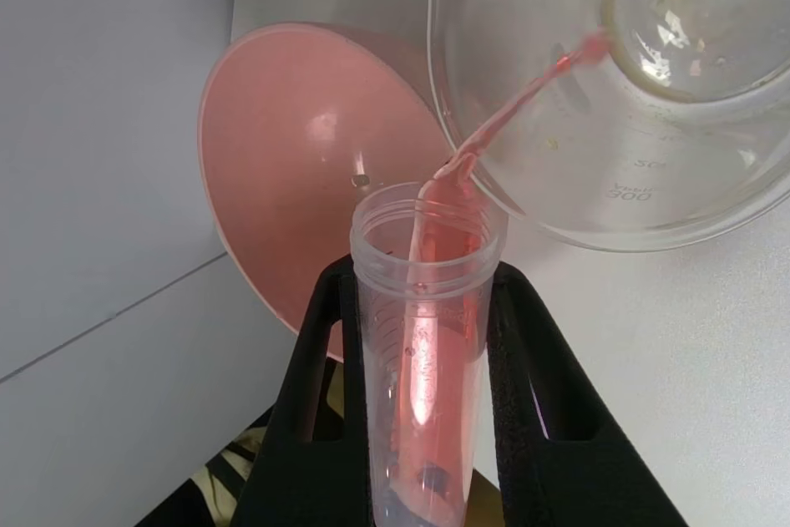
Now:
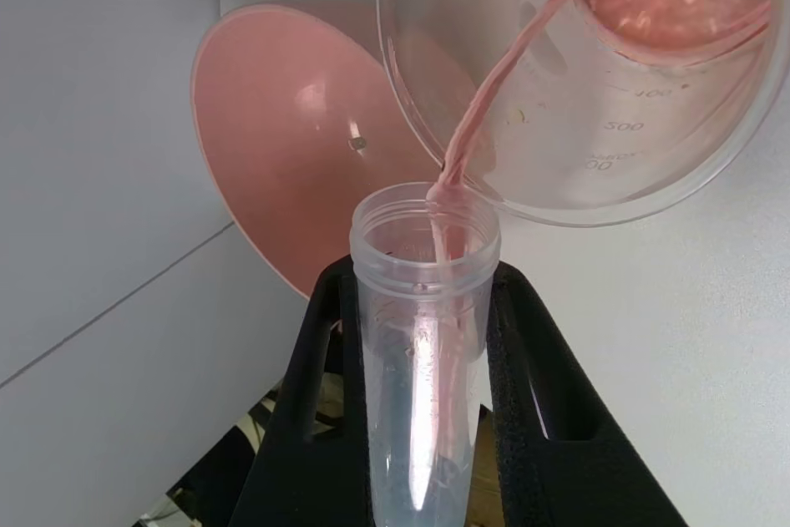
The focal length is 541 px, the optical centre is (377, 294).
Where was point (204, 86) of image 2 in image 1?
[214, 105]
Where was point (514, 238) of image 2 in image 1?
hidden
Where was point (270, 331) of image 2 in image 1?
[241, 377]
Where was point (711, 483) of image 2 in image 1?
out of view
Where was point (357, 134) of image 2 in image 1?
[361, 171]
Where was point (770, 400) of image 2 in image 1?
[776, 468]
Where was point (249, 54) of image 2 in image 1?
[265, 77]
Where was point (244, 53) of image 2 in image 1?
[260, 75]
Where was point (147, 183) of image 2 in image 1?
[134, 207]
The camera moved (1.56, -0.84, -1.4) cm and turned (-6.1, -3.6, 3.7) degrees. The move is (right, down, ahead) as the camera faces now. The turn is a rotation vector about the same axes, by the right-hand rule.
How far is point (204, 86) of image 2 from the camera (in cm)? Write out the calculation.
In image 1: (214, 105)
Lens distortion: small
With the camera's turn undone = (214, 105) rotated by (6.1, 3.6, -3.7) degrees = (230, 52)
Shift in y = 52 − 86 = -34 px
Pixels from centre = 52 − 294 = -242 px
Depth = (focal length × move down − pixels from centre × move ahead) ÷ shift = (541 × (-0.84) − (-242) × (-1.4)) ÷ (-34) = (-454.44 − 338.8) ÷ (-34) = -793.24 ÷ (-34) = 23.3 cm
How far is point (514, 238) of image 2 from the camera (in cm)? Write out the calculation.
In image 1: hidden, so can't triangulate
Estimated depth ≈ 28.5 cm
